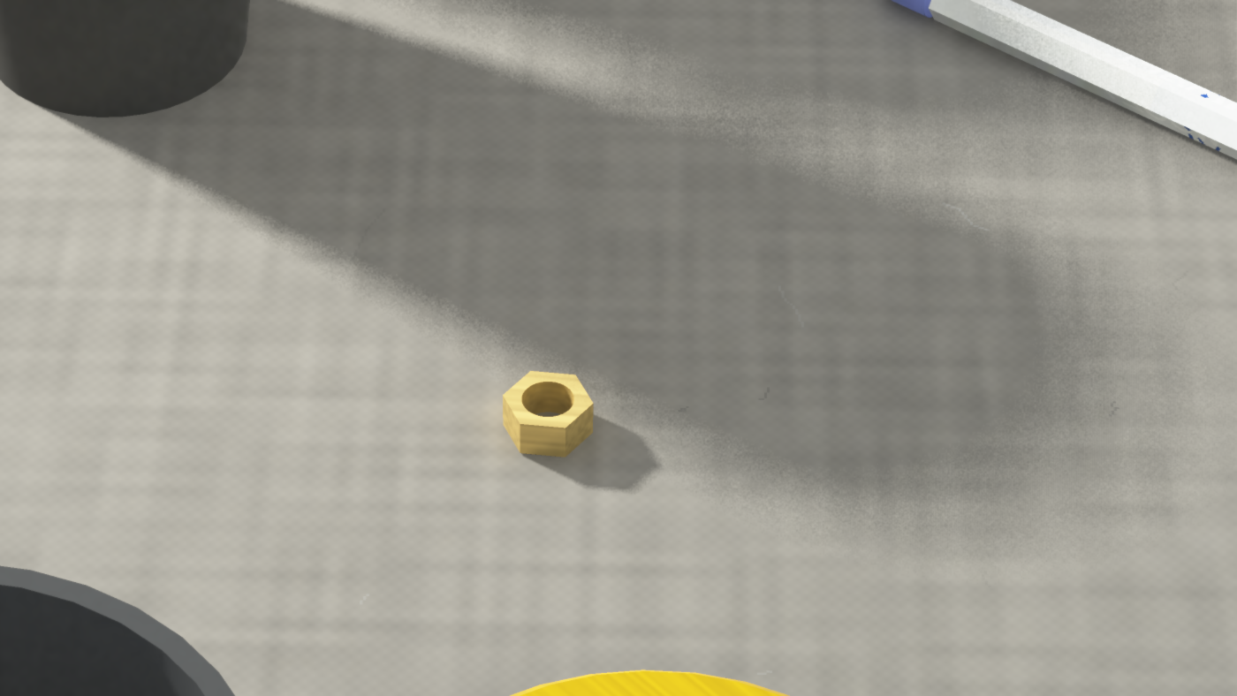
Input: Which sits in front relative to the camera, the spot at pixel (299, 690) or the spot at pixel (1086, 38)? Answer in a sentence.
Output: The spot at pixel (299, 690) and the spot at pixel (1086, 38) differ in depth, and the closer of them is the spot at pixel (299, 690).
Input: What distance is the nut near (548, 399) from the camera at? Answer in a sentence.
Output: Looking through the camera, the nut near (548, 399) is about 0.630 meters away.
Input: depth of the spot at pixel (709, 490)
Answer in a sentence.
Output: The image puts the spot at pixel (709, 490) at a depth of 0.618 meters.
Input: Distance of the spot at pixel (512, 430) from the lens? Answer in a sentence.
Output: Seen from the camera, the spot at pixel (512, 430) lies at a depth of 0.624 meters.
Input: Report the depth value at the spot at pixel (228, 60). Answer in a sentence.
Output: From the look of it, the spot at pixel (228, 60) is 0.696 meters from the camera.
Input: So how far away from us is the spot at pixel (1140, 111) in this picture? Use a full sentence.
Output: The distance from the camera to the spot at pixel (1140, 111) comes out to 0.690 meters.
